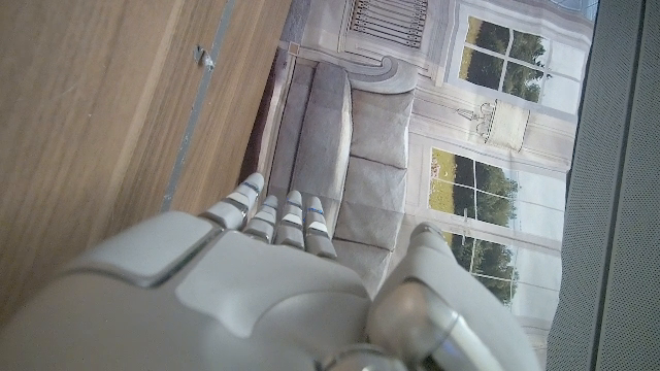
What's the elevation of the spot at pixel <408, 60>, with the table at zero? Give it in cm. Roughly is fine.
32 cm

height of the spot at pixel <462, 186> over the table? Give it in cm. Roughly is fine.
53 cm

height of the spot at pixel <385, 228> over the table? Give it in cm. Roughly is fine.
36 cm

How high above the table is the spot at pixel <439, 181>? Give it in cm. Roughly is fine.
47 cm

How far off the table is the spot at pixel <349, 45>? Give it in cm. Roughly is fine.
17 cm

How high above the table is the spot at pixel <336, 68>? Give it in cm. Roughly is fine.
15 cm

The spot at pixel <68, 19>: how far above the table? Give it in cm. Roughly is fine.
0 cm

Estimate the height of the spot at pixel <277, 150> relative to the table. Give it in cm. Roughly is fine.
7 cm

